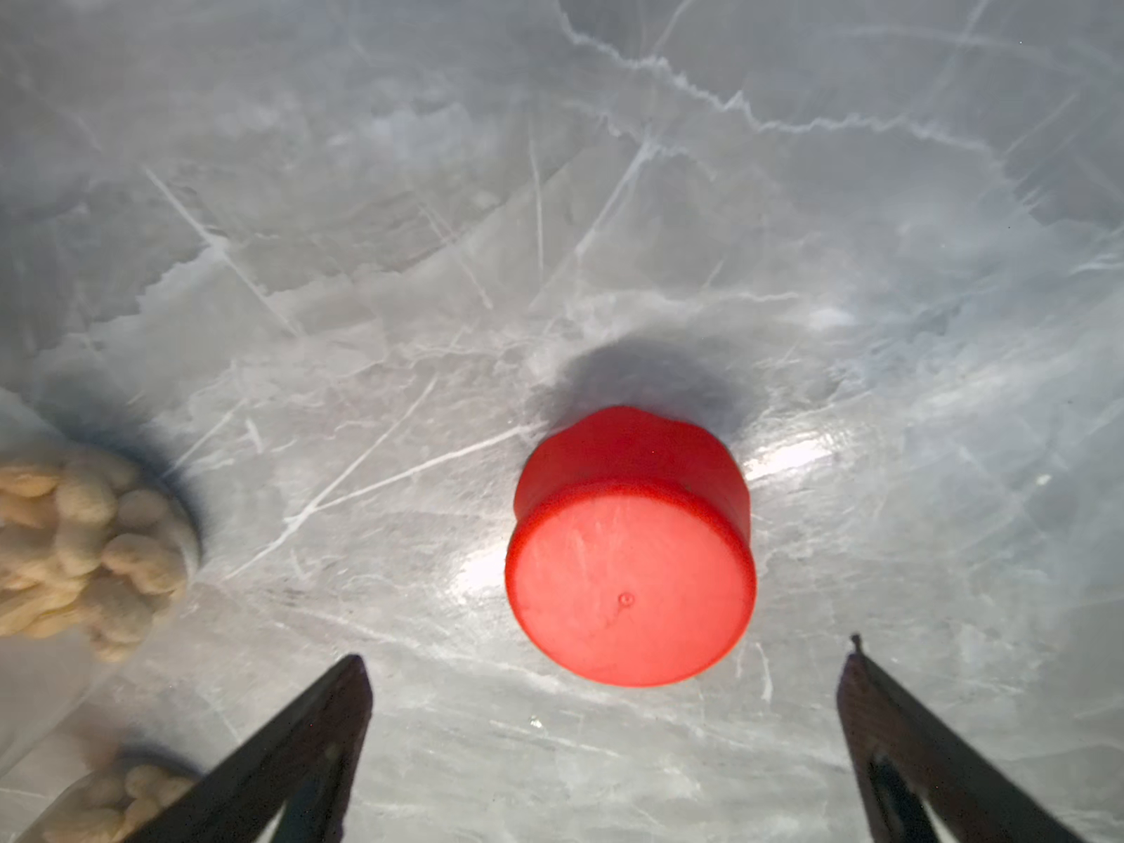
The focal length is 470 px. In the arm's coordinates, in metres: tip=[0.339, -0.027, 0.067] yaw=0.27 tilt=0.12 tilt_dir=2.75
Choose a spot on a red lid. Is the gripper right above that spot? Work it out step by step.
Red lid: pixel (629, 566)
Going straight down, the gripper lands at: (617, 585)
Error right in the image ~ 0.004 m
Error up in the image ~ 0.005 m
Image right, in the arm's axes = (cos(yaw), sin(yaw)) = (cos(0.27), sin(0.27)) = (0.964, 0.267)
Image up, in the arm's axes = (-sin(yaw), cos(yaw)) = (-0.267, 0.964)
Move = error right * image right + error up * image up = 0.004 * (0.964, 0.267) + 0.005 * (-0.267, 0.964) = (0.003, 0.006) m
Goal = tip + move = (0.339, -0.027) + (0.003, 0.006) = (0.342, -0.021) m
Distance to move = sqrt(0.003**2 + 0.006**2) = 0.007 m
Lined up (within 0.02 m)? 0.007 < 0.02, so yes
